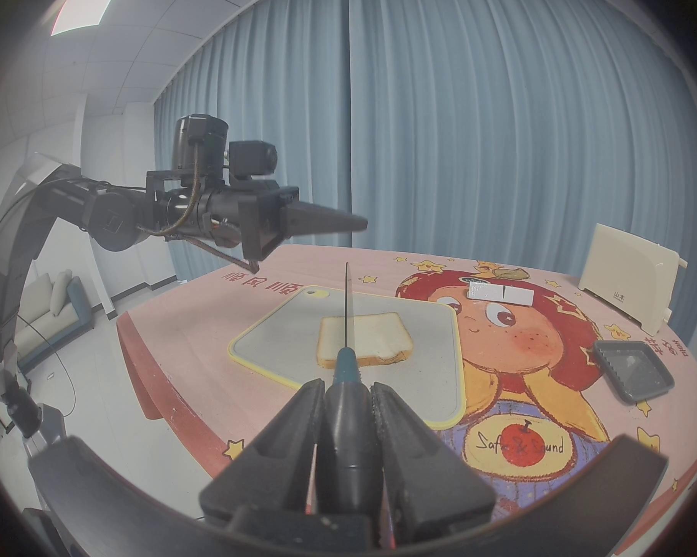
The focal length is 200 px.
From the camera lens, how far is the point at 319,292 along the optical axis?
34.2 centimetres

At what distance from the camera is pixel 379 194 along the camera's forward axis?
3.257 feet

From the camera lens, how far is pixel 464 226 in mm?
897

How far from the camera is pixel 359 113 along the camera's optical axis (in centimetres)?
85.8

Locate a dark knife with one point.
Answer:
[346,301]

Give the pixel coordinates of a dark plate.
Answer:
(632,368)

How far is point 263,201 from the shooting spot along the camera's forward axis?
0.425ft

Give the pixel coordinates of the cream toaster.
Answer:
[627, 278]

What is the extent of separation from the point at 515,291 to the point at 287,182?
4.294ft

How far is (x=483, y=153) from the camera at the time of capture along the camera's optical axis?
725 millimetres

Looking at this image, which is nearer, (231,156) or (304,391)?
(304,391)

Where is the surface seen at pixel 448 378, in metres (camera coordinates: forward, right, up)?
(0.162, 0.094, -0.094)

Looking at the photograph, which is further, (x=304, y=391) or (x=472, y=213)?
(x=472, y=213)

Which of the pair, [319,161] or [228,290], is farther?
[319,161]

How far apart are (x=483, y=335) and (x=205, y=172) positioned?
356mm

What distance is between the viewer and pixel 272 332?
241mm

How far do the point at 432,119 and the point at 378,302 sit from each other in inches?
38.94

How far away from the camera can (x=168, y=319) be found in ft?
0.86

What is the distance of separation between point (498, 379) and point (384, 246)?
960mm

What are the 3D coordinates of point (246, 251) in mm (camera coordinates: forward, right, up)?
(138, -76, 21)

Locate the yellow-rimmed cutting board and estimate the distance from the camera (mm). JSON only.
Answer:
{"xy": [281, 345], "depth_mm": 217}
